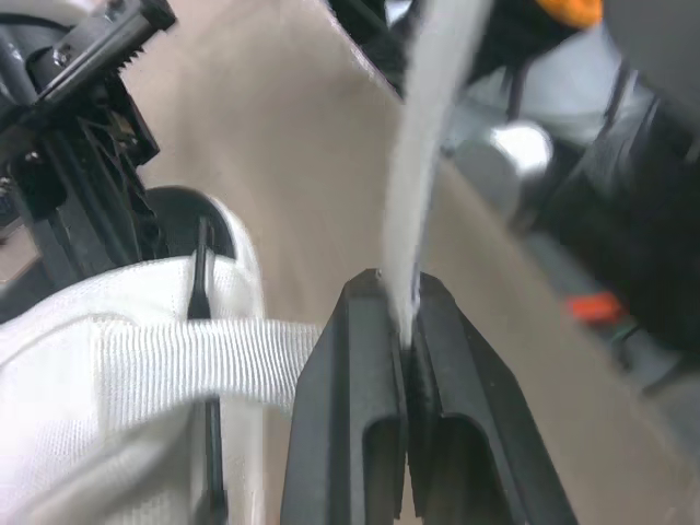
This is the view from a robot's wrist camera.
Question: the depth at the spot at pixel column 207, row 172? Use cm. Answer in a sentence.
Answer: The distance between the lens and the spot at pixel column 207, row 172 is 20.2 centimeters.

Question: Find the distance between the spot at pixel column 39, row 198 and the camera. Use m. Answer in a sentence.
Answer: The estimated depth of the spot at pixel column 39, row 198 from the camera is 0.118 meters.

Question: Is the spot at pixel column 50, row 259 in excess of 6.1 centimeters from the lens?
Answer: Yep

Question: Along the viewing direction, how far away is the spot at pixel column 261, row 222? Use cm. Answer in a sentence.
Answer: Looking through the camera, the spot at pixel column 261, row 222 is about 18.0 centimeters away.

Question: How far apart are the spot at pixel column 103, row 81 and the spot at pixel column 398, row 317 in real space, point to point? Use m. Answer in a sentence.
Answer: In the real scene, the spot at pixel column 103, row 81 and the spot at pixel column 398, row 317 are separated by 0.117 meters, point to point.

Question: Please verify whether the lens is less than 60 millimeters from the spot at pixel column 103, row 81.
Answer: Nope

